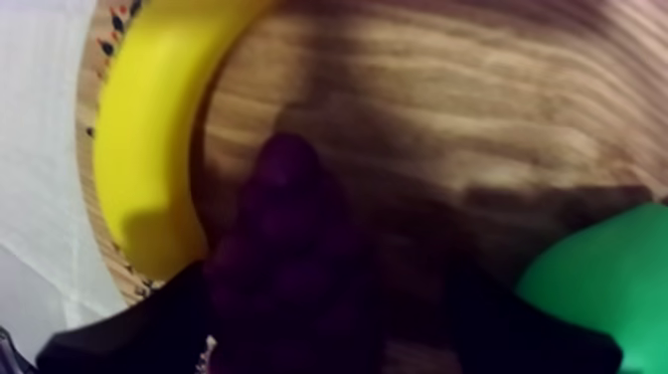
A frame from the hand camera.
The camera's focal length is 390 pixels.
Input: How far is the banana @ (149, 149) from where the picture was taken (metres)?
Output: That's 0.102 m.
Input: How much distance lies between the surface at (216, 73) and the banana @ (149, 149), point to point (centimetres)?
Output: Roughly 3.3 cm in a straight line.
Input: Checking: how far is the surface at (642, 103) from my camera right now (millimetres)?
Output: 101 mm or so.
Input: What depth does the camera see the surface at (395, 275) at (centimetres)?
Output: Estimated at 13.5 cm.
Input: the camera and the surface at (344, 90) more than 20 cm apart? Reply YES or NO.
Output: NO
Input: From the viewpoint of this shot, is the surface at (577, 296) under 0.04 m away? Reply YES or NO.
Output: NO
